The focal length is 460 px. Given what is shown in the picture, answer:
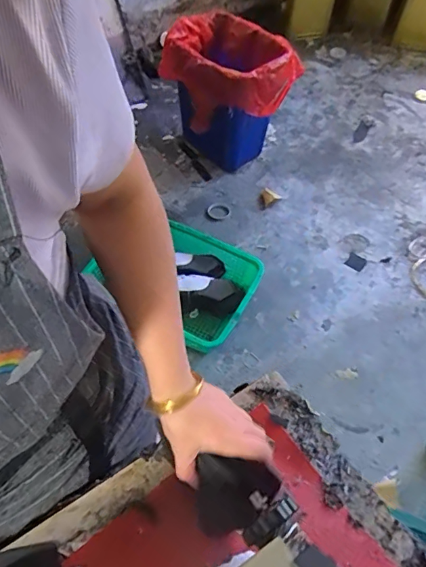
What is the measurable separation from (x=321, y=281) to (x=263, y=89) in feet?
2.227

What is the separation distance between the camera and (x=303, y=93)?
7.080 feet

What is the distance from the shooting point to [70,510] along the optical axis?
509 mm

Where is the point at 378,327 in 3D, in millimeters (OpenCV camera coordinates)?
(529, 140, 1466)

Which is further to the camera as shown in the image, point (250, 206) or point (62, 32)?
point (250, 206)

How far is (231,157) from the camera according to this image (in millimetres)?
1799

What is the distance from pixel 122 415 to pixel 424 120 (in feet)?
6.868

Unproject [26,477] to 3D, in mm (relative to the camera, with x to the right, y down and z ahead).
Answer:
(-160, 166, 391)

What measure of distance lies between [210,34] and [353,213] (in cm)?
85.1

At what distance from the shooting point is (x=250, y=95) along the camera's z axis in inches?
60.71

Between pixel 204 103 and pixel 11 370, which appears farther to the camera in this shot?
pixel 204 103

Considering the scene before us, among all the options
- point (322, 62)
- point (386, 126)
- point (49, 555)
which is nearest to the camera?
point (49, 555)

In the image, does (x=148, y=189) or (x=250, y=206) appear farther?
(x=250, y=206)

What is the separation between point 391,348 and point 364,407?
214mm

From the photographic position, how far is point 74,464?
1.458 ft

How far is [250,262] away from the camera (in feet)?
4.754

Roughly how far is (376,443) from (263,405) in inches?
34.45

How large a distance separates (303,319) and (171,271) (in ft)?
3.718

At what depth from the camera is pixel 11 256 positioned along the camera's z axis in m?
0.190

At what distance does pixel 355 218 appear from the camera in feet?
5.681

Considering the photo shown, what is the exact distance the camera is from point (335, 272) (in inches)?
62.53

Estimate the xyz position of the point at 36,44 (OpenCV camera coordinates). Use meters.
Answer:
(-0.069, -0.093, 0.177)

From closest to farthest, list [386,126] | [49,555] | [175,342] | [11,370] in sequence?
[11,370]
[175,342]
[49,555]
[386,126]
